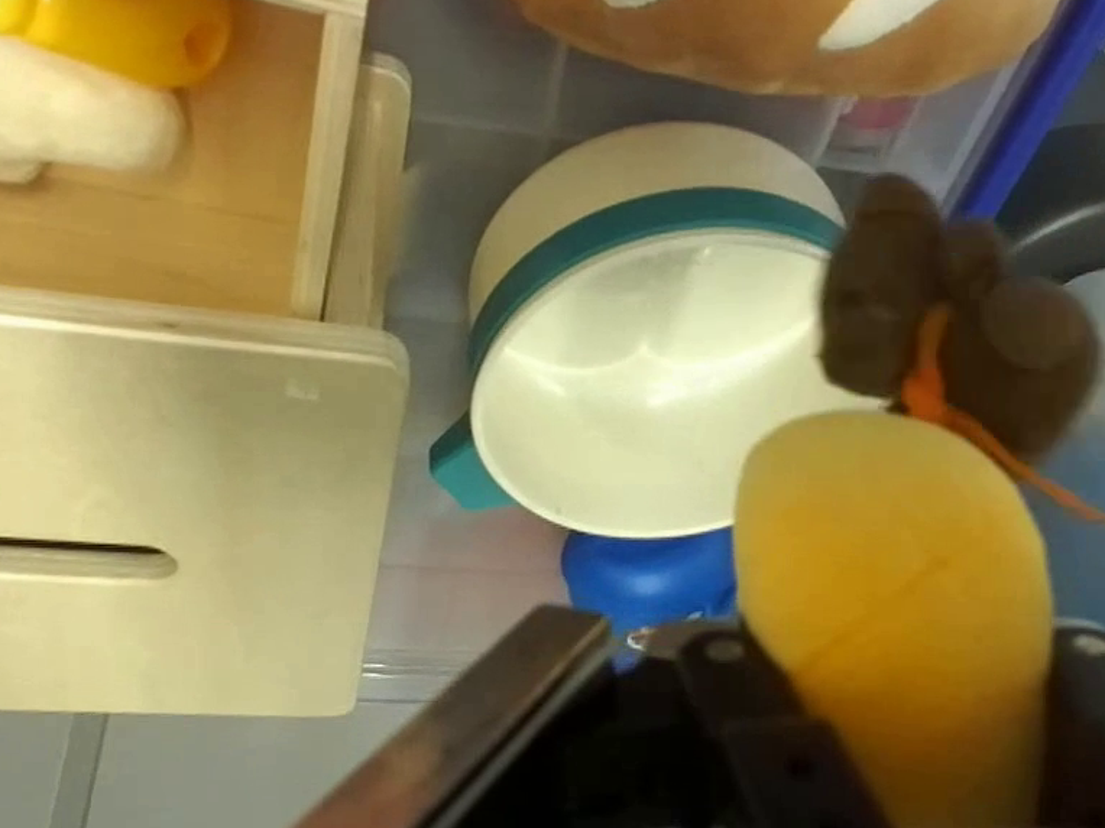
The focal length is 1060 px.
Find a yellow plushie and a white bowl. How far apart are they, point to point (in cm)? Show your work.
Yellow plushie: at (894, 552), depth ≈ 13.4 cm
White bowl: at (626, 396), depth ≈ 36.2 cm
Gap across the image ≈ 5.9 cm
Depth gap = 36.2 − 13.4 = 22.8 cm
Straight-line distance = √(gap across the image² + depth gap²) = √(5.9² + 22.8²) = 23.6 cm
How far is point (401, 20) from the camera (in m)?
0.267
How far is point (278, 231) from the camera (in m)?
0.284
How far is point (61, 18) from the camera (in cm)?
20.7
